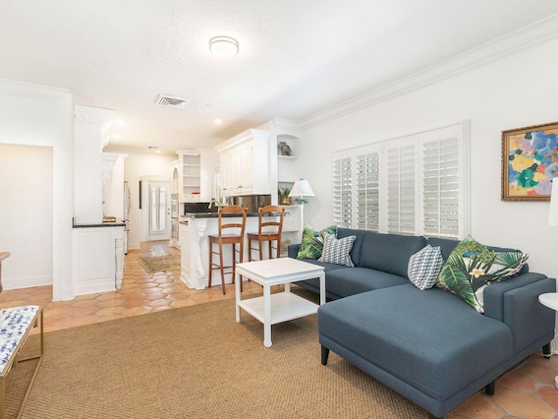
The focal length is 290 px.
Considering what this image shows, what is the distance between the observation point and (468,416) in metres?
1.71

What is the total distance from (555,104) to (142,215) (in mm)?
8754

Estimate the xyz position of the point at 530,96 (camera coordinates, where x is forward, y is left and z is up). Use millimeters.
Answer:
(2597, -2154, 967)

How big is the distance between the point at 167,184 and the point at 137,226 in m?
1.52

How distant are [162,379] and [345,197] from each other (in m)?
3.27

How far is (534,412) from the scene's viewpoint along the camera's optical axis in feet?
5.76

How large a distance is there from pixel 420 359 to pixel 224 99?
374 cm

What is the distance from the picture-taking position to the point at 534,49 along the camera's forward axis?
101 inches

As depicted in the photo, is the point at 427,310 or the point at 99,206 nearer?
the point at 427,310

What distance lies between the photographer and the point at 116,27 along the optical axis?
237 centimetres

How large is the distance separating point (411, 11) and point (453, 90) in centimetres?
121

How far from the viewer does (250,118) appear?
5.02 meters

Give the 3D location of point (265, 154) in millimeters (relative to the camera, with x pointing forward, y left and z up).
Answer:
(5104, 233, 947)

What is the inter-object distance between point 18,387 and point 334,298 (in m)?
2.75

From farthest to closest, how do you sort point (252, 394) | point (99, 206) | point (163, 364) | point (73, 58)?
point (99, 206) → point (73, 58) → point (163, 364) → point (252, 394)

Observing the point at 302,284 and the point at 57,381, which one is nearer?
the point at 57,381

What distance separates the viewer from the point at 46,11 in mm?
2152

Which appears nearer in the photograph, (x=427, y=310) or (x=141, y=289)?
(x=427, y=310)

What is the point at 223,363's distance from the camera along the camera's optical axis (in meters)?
2.25

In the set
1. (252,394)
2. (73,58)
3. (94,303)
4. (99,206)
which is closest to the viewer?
(252,394)

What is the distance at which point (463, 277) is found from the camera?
2.30 metres

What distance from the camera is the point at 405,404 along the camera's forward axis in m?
1.80

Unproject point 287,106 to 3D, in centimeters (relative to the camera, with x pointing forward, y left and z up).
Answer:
(444, -12, 155)
